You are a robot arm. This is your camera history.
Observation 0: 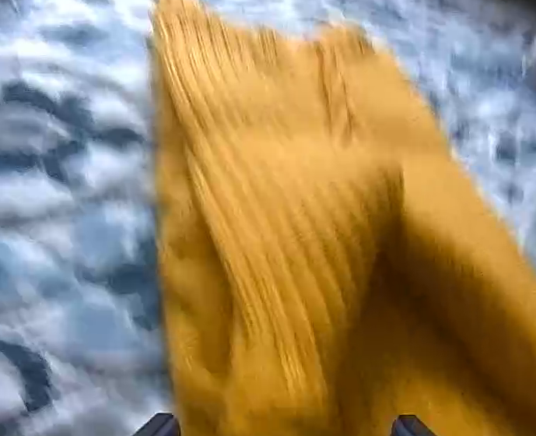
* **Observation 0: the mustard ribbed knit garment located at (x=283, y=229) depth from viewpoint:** 203 millimeters
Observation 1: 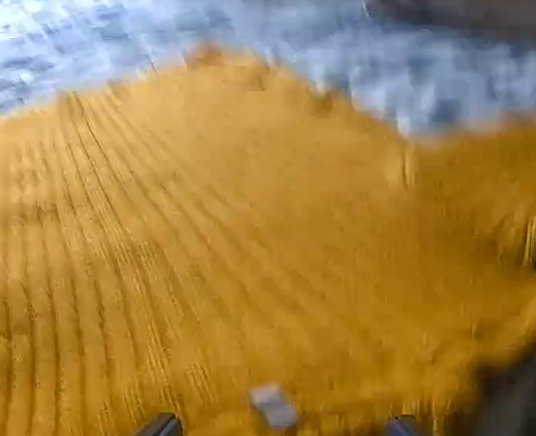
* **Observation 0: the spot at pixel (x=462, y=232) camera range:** 240 millimeters
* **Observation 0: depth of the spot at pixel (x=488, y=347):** 218 millimeters
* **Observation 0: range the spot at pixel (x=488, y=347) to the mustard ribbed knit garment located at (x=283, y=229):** 97 millimeters
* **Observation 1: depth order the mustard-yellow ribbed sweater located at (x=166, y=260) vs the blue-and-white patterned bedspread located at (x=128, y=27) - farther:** The blue-and-white patterned bedspread
